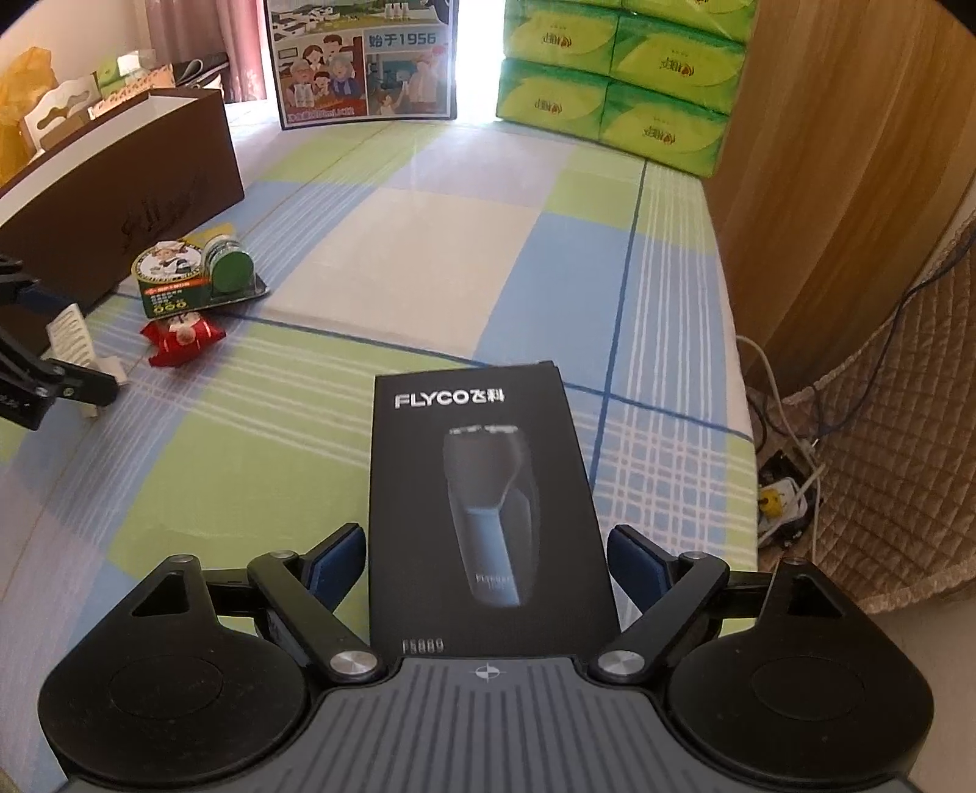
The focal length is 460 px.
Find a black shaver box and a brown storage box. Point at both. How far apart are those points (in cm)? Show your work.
Black shaver box: at (486, 546), depth: about 11.7 cm
Brown storage box: at (144, 174), depth: about 25.3 cm
Gap in the image plane: about 36.7 cm
Depth gap = 25.3 - 11.7 = 13.6 cm
Distance = sqrt(gap in the image plane^2 + depth gap^2) = sqrt(36.7^2 + 13.6^2) = 39.1 cm
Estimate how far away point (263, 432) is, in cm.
22.1
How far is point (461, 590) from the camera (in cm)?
10.9
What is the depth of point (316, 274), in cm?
29.1
